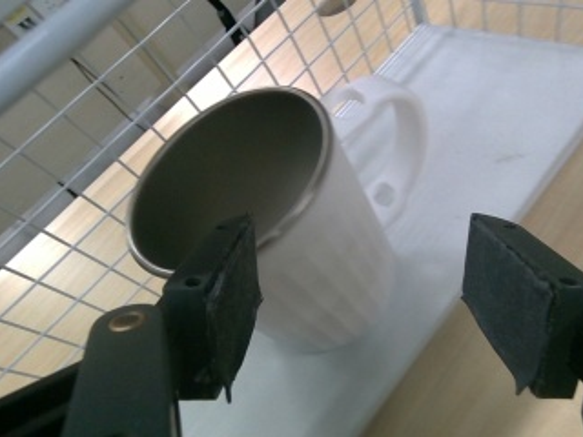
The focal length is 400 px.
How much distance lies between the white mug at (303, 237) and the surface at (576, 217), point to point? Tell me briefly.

Roughly 0.156 m.

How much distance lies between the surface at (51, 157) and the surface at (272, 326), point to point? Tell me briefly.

Roughly 1.581 m.

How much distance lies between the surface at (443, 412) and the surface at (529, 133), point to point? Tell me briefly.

Roughly 0.157 m.

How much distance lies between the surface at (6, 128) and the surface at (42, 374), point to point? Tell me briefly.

Roughly 1.358 m.

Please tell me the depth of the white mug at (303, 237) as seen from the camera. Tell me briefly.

The depth is 0.129 m.

